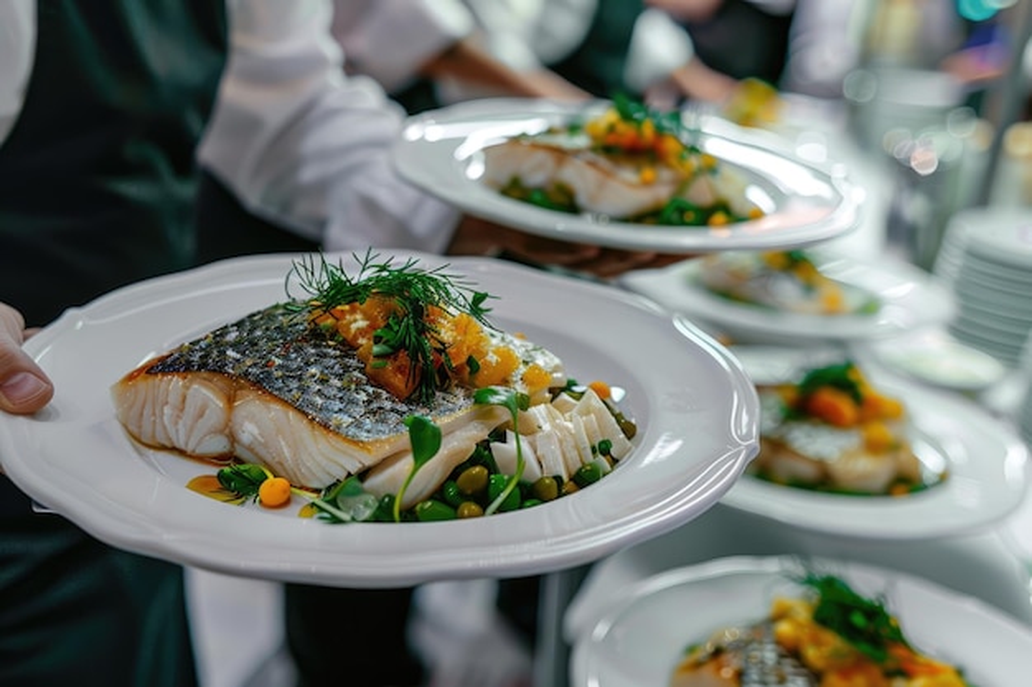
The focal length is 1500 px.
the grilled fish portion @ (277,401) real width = 6.5 centimetres.
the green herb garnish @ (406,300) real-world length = 8.4 centimetres.
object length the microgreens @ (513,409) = 4.6 centimetres.
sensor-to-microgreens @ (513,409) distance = 57.8 centimetres.
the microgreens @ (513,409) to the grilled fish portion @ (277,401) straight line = 9.3 centimetres.
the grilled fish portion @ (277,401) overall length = 15.1 centimetres.
